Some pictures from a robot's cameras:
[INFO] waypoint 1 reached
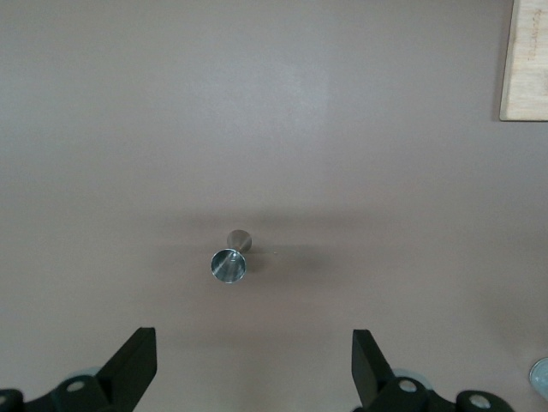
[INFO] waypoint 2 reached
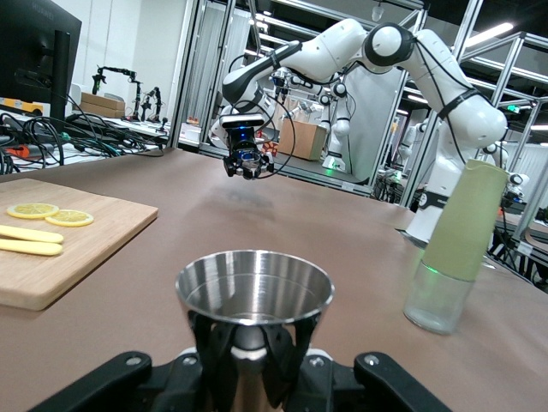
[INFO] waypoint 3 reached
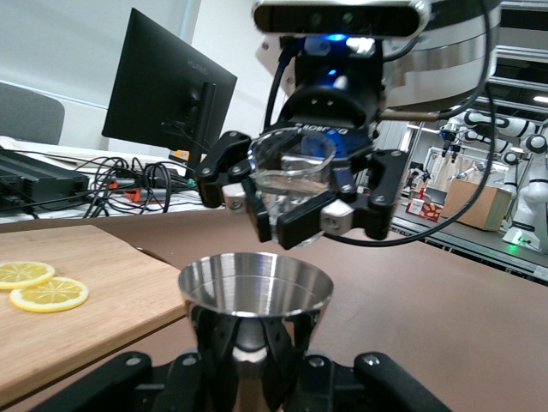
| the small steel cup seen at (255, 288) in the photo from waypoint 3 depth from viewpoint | 13 cm |
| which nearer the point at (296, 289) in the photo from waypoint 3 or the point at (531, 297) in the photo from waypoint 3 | The point at (296, 289) in the photo from waypoint 3 |
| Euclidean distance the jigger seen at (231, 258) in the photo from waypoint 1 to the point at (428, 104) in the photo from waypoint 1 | 38 cm |
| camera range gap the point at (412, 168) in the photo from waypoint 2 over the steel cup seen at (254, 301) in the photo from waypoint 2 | 152 cm |
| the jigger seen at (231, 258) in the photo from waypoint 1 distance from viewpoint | 43 cm |
